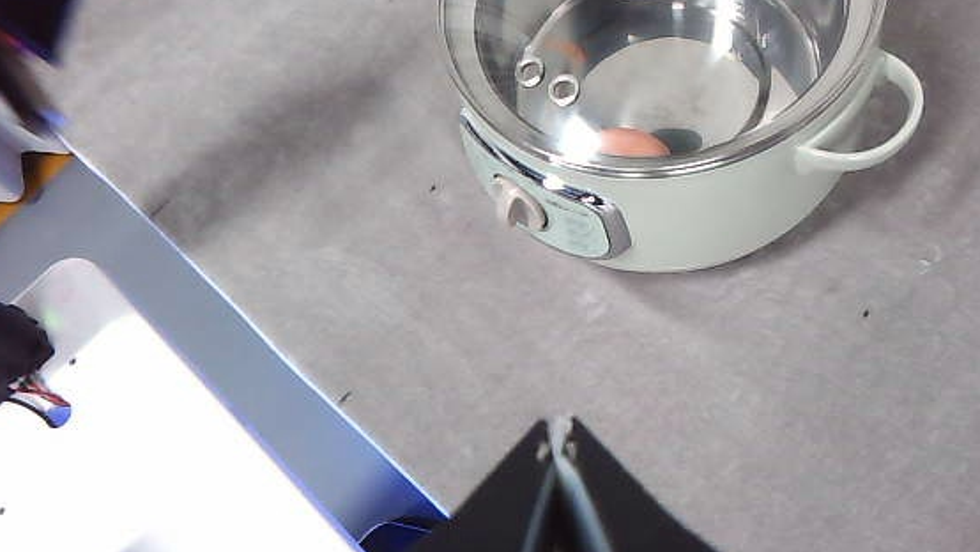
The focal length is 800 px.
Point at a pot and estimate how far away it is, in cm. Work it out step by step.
Location: (724, 207)
Endpoints: (451, 68), (910, 68)
Size in pixels = 910 - 451 = 459 px
Real size ≈ 23.9 cm
Distance from the camera = focal length · real size / size in pixels = 800 · 23.9 / 459 = 41.7 cm
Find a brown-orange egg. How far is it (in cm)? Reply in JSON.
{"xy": [634, 140], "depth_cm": 50.0}
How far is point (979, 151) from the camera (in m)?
0.507
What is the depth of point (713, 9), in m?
0.529
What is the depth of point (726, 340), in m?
0.489
